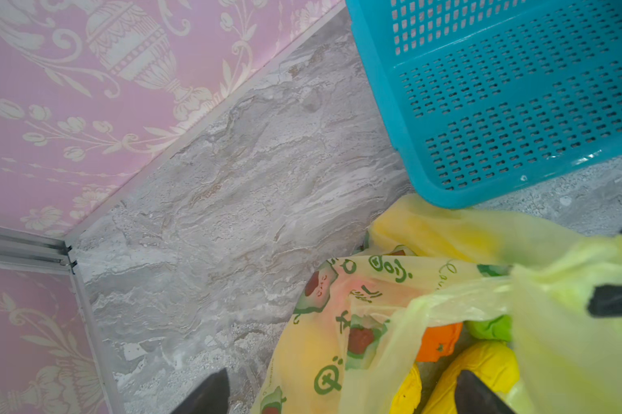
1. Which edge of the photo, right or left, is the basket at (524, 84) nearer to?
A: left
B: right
B
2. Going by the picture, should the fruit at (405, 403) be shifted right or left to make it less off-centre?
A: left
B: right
A
